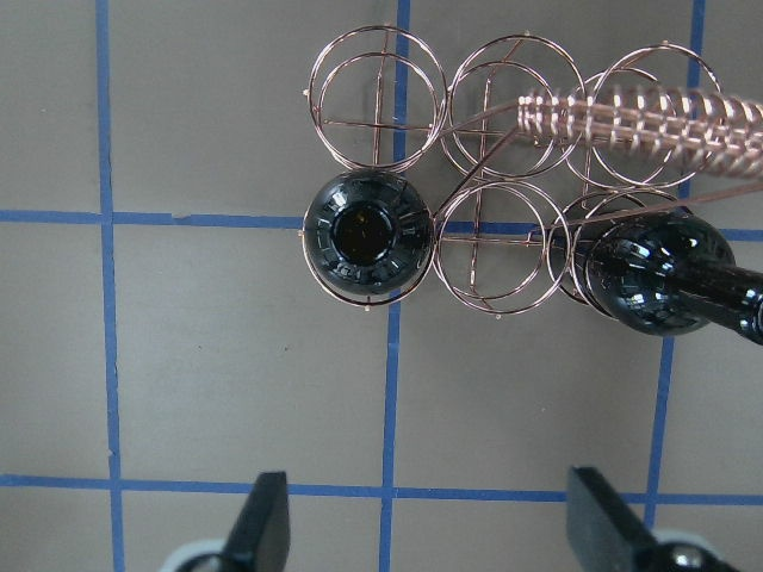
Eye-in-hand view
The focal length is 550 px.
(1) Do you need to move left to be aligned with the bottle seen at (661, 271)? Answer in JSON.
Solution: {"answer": false}
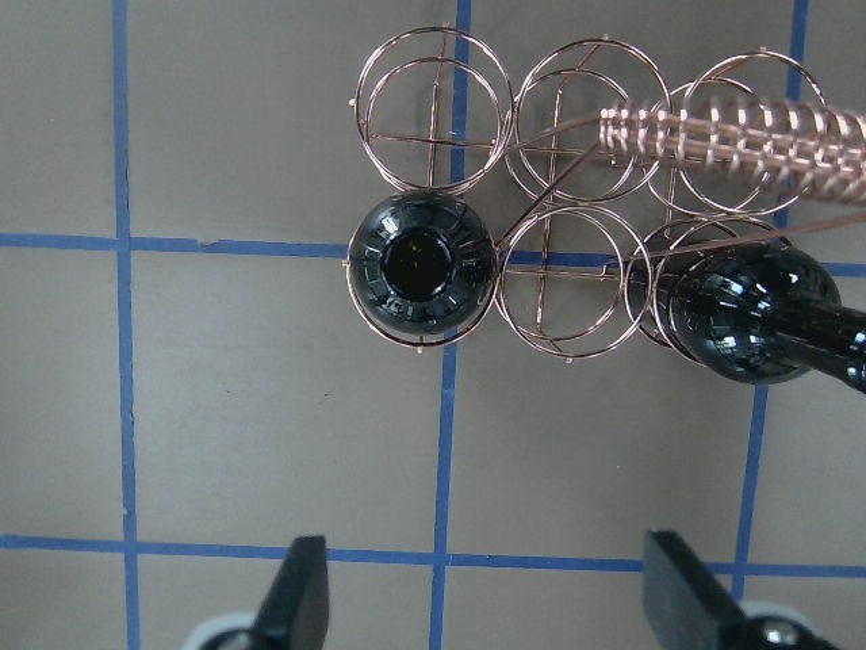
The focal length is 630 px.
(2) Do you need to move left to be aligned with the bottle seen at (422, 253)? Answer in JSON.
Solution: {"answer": true}
